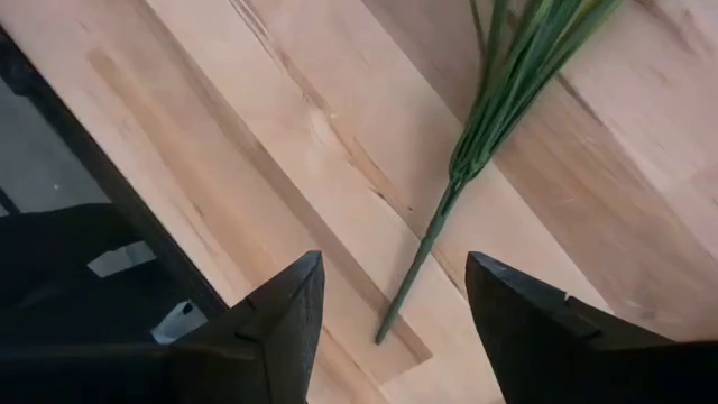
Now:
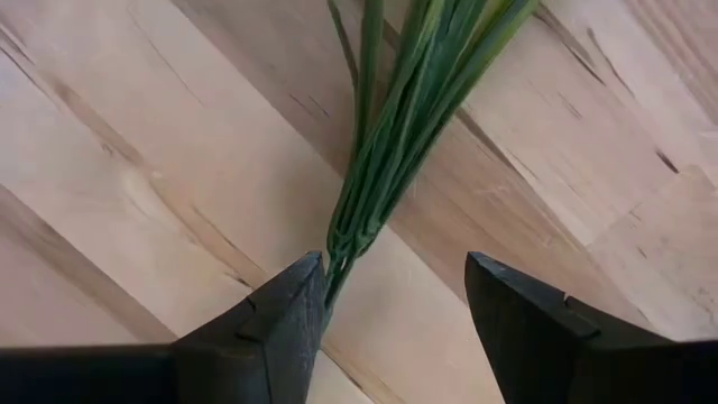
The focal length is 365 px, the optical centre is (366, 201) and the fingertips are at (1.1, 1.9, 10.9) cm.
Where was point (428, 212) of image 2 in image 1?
[526, 154]
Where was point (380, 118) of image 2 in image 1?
[497, 80]
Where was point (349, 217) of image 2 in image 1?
[467, 148]
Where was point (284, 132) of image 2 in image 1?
[423, 90]
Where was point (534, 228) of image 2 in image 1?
[615, 174]
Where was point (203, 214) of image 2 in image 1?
[360, 144]
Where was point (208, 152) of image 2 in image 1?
[369, 101]
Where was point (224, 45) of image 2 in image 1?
[391, 28]
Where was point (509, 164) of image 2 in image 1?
[599, 120]
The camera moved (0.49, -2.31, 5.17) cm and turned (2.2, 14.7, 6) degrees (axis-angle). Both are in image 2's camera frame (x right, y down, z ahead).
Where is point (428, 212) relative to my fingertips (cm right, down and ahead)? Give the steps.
Match in image 1: (526, 154)
Lens distortion: small
Corrected for the turn = (526, 154) rotated by (-2.2, -14.7, -6) degrees = (419, 161)
Shift in y = 161 - 212 = -51 px
Pixels from centre = 161 - 201 = -40 px
Depth = (focal length × move down - pixels from centre × move ahead) / shift = (365 × (-2.31) - (-40) × 5.17) / (-51) = (-843.15 - (-206.8)) / (-51) = -636.35 / (-51) = 12.5 cm
Right of the camera = (x - centre x) × depth / focal length = (428 - 366) × 12.5 / 365 = 2.1 cm
Down from the camera = (y - centre y) × depth / focal length = (212 - 201) × 12.5 / 365 = 0.4 cm
From the fingertips = (right, down, depth) - fingertips = (2.1, 0.4, 12.5) - (1.1, 1.9, 10.9) = (1.0, -1.5, 1.6) cm
Would the fingertips close on that exact spot? no
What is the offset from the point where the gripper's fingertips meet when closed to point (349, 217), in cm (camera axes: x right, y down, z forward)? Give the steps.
Match in image 1: (467, 148)
Lens distortion: small
Corrected for the turn = (467, 148) rotated by (-2.2, -14.7, -6) degrees = (366, 159)
Shift in y = 159 - 217 = -58 px
Pixels from centre = 159 - 201 = -42 px
Depth = (focal length × move down - pixels from centre × move ahead) / shift = (365 × (-2.31) - (-42) × 5.17) / (-58) = (-843.15 - (-217.14)) / (-58) = -626.01 / (-58) = 10.8 cm
Right of the camera = (x - centre x) × depth / focal length = (349 - 366) × 10.8 / 365 = -0.5 cm
Down from the camera = (y - centre y) × depth / focal length = (217 - 201) × 10.8 / 365 = 0.5 cm
From the fingertips = (right, down, depth) - fingertips = (-0.5, 0.5, 10.8) - (1.1, 1.9, 10.9) = (-1.6, -1.4, -0.1) cm
Would the fingertips close on that exact spot? maybe
